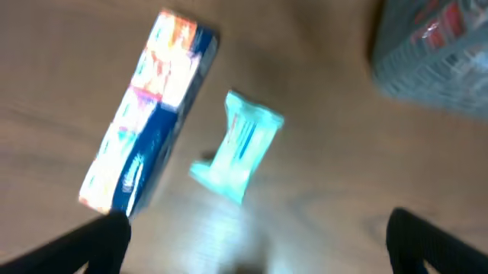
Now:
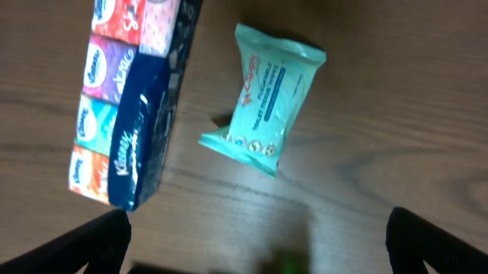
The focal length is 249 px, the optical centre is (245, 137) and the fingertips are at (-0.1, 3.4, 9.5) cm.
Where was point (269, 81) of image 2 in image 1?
[245, 132]
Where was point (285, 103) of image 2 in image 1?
[254, 148]
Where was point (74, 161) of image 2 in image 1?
[89, 177]
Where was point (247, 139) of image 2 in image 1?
[224, 171]
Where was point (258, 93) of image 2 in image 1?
[236, 139]
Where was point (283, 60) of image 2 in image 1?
[255, 119]
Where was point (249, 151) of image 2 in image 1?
[225, 181]
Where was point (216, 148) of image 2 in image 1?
[202, 175]
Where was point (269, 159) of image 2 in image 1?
[239, 189]
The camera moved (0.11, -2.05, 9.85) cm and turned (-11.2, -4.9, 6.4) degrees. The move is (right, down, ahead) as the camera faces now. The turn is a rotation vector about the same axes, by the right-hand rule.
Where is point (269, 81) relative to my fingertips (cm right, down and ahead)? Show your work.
Same point in image 1: (245, 132)
Lens distortion: small
Without the rotation = (245, 132) rotated by (11.2, 4.9, -6.4) degrees = (263, 81)
Parallax in x = 263 − 269 = -6 px, too small to triangulate
Depth ≈ 22.1 cm
Right of the camera = (x − centre x) × depth ÷ focal length = (269 − 245) × 22.1 ÷ 249 = 2.1 cm
Down from the camera = (y − centre y) × depth ÷ focal length = (81 − 137) × 22.1 ÷ 249 = -5.0 cm
From the fingertips = (right, down, depth) − fingertips = (2.1, -5.0, 22.1) − (-0.1, 3.4, 9.5) = (2.2, -8.4, 12.6) cm
Is that point where the fingertips would close? no
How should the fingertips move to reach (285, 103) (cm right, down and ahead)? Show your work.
Same point in image 1: (254, 148)
Lens distortion: small
Without the rotation = (254, 148) rotated by (11.2, 4.9, -6.4) degrees = (274, 97)
Parallax in x = 274 − 285 = -11 px
Pixels from centre = 274 − 245 = 29 px
Depth = (focal length × move right − pixels from centre × move ahead) ÷ parallax = (249 × 0.11 − 29 × 9.85) ÷ (-11) = (27.39 − 285.65) ÷ (-11) = -258.26 ÷ (-11) = 23.5 cm
Right of the camera = (x − centre x) × depth ÷ focal length = (285 − 245) × 23.5 ÷ 249 = 3.8 cm
Down from the camera = (y − centre y) × depth ÷ focal length = (103 − 137) × 23.5 ÷ 249 = -3.2 cm
From the fingertips = (right, down, depth) − fingertips = (3.8, -3.2, 23.5) − (-0.1, 3.4, 9.5) = (3.9, -6.6, 14.0) cm
Is that point where the fingertips would close? no
